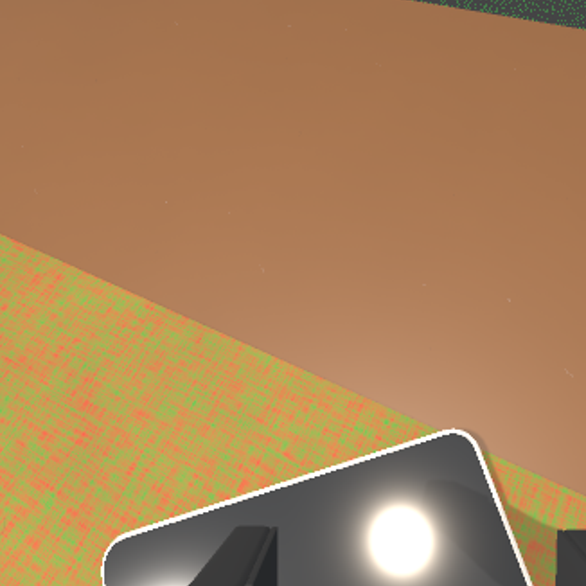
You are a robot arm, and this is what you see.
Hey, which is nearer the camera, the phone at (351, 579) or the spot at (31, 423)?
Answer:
The phone at (351, 579).
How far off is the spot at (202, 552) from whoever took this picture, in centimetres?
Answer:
18.7 centimetres.
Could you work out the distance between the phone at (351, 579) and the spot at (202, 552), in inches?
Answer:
2.4 inches.
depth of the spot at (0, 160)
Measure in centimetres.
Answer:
33.9 centimetres.
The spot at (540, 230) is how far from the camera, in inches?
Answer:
8.8 inches.
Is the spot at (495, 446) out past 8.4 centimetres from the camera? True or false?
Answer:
True.
